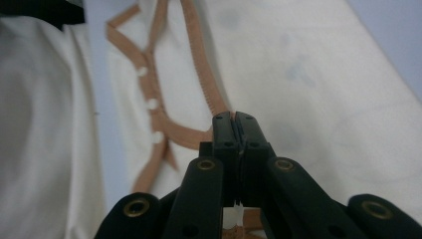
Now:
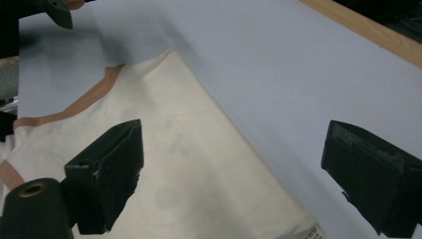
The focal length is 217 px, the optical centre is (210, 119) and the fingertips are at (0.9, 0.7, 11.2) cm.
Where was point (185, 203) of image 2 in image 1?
[309, 148]
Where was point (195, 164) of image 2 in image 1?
[323, 100]
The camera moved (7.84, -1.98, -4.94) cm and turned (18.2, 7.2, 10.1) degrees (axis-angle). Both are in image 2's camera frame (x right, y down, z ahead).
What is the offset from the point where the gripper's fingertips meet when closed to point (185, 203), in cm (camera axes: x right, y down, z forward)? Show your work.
In image 1: (309, 148)
Lens distortion: small
Corrected for the turn = (309, 148) rotated by (-18.2, -7.2, -10.1) degrees = (294, 203)
Disparity in x = 294 - 185 = 109 px
Pixels from centre = 294 - 210 = 84 px
Depth = (focal length * move right - pixels from centre * move ahead) / disparity = (217 * 7.84 - 84 * (-4.94)) / 109 = (1701.28 - (-414.96)) / 109 = 2116.24 / 109 = 19.4 cm
Right of the camera = (x - centre x) * depth / focal length = (185 - 210) * 19.4 / 217 = -2.2 cm
Down from the camera = (y - centre y) * depth / focal length = (203 - 119) * 19.4 / 217 = 7.5 cm
Offset = (right, down, depth) - fingertips = (-2.2, 7.5, 19.4) - (0.9, 0.7, 11.2) = (-3.1, 6.8, 8.2) cm
Between the fingers? no
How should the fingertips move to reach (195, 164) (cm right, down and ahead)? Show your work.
In image 1: (323, 100)
Lens distortion: small
Corrected for the turn = (323, 100) rotated by (-18.2, -7.2, -10.1) degrees = (292, 152)
Disparity in x = 292 - 195 = 97 px
Pixels from centre = 292 - 210 = 82 px
Depth = (focal length * move right - pixels from centre * move ahead) / disparity = (217 * 7.84 - 82 * (-4.94)) / 97 = (1701.28 - (-405.08)) / 97 = 2106.36 / 97 = 21.7 cm
Right of the camera = (x - centre x) * depth / focal length = (195 - 210) * 21.7 / 217 = -1.5 cm
Down from the camera = (y - centre y) * depth / focal length = (164 - 119) * 21.7 / 217 = 4.5 cm
Offset = (right, down, depth) - fingertips = (-1.5, 4.5, 21.7) - (0.9, 0.7, 11.2) = (-2.4, 3.8, 10.5) cm
Between the fingers? no
